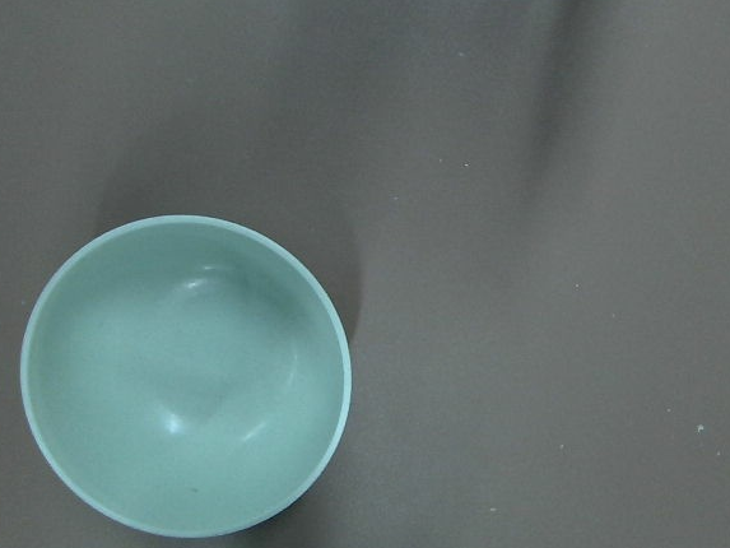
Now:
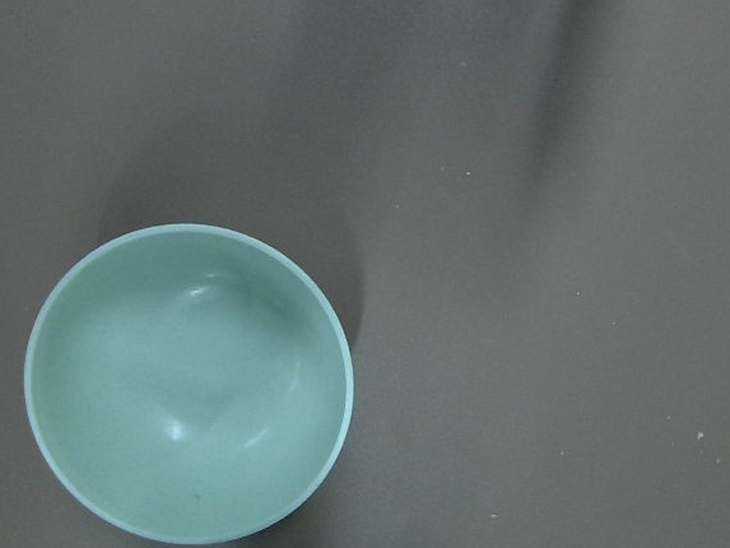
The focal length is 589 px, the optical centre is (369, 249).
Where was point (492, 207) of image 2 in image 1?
[491, 198]
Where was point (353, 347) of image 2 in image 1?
[351, 340]
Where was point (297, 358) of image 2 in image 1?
[295, 351]
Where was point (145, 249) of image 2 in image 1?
[142, 241]
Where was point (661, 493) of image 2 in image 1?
[661, 486]
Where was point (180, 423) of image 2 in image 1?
[177, 417]
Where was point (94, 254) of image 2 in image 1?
[90, 246]
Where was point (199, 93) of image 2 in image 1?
[195, 85]
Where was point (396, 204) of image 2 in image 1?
[395, 196]
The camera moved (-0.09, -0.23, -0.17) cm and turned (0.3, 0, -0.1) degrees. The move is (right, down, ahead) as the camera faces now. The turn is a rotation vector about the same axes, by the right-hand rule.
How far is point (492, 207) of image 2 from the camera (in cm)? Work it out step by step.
In image 1: (491, 198)
Lens distortion: small
Corrected for the turn = (491, 198) rotated by (-0.3, 0, 0.1) degrees = (491, 201)
Parallax in y = 201 - 207 = -6 px, too small to triangulate
Estimated depth ≈ 29.2 cm
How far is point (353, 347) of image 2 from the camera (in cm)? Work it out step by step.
In image 1: (351, 340)
Lens distortion: small
Corrected for the turn = (351, 340) rotated by (-0.3, 0, 0.1) degrees = (351, 343)
Parallax in y = 343 - 347 = -4 px, too small to triangulate
Estimated depth ≈ 29.7 cm
